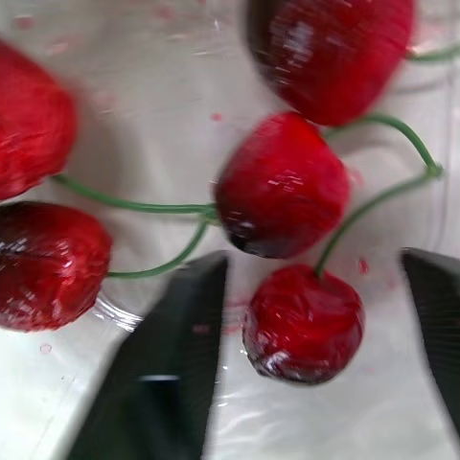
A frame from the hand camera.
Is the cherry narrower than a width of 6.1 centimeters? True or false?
True.

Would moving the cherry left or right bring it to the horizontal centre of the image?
Left.

